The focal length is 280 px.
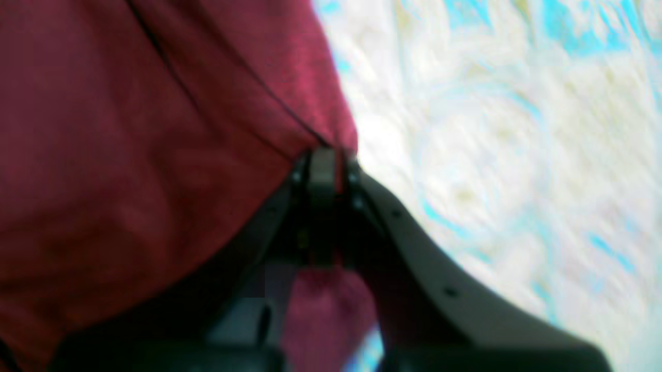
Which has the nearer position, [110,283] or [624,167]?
[110,283]

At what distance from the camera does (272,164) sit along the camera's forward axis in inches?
5.06

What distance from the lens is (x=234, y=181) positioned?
12.8 centimetres

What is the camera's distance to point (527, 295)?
17.5cm

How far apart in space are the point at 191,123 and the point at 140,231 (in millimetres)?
52

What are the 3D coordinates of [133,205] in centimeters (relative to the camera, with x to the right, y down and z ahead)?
(-8.5, 0.8, 12.1)

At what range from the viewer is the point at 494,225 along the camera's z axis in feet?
0.543

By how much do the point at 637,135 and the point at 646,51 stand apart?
52mm

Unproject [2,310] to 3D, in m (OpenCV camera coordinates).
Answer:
(-0.138, 0.052, 0.116)

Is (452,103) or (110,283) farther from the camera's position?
(452,103)

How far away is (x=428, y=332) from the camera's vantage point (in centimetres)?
5.7

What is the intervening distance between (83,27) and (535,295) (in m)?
0.269

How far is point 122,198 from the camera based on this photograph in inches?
4.72

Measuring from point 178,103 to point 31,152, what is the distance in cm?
5.9

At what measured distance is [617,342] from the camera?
194mm

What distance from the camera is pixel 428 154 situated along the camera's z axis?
0.510 ft

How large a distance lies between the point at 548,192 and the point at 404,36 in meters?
0.126

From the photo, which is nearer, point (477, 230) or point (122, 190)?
point (122, 190)

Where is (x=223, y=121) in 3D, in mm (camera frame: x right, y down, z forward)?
(-47, -28, 124)

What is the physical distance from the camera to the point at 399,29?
14.7 centimetres

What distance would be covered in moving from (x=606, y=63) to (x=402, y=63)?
0.133m
